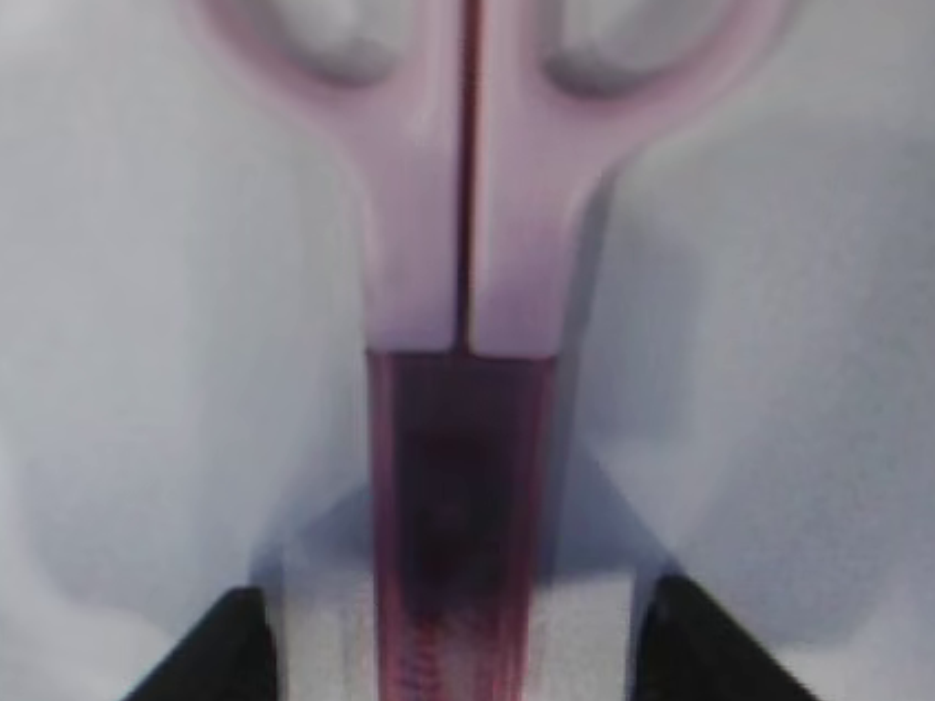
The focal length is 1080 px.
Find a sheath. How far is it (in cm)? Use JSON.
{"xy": [458, 565], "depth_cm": 11.2}
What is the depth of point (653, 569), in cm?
11.6
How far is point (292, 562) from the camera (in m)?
0.118
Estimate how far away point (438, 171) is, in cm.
9.9
